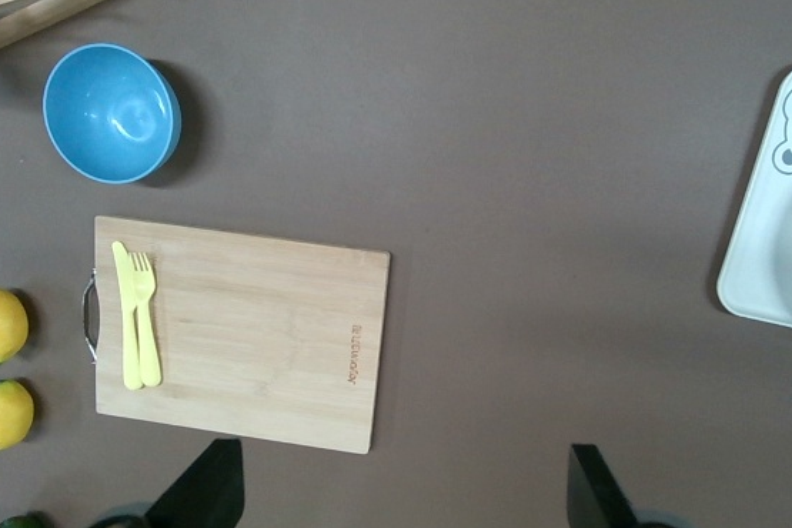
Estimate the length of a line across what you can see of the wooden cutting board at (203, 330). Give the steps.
True size ~ 32.2 cm
Endpoints: (101, 318), (378, 353)
Apparent size = sqrt((378 - 101)**2 + (353 - 318)**2) = 279 px
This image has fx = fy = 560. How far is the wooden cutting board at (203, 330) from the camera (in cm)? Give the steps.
Depth = focal length * true size / apparent size = 560 * 32.2 / 279 = 64.6 cm
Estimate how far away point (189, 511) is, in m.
0.12
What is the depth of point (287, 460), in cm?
65.7
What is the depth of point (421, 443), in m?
0.64
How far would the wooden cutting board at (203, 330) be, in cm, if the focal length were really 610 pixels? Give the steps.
Depth = focal length * true size / apparent size = 610 * 32.2 / 279 = 70.4 cm
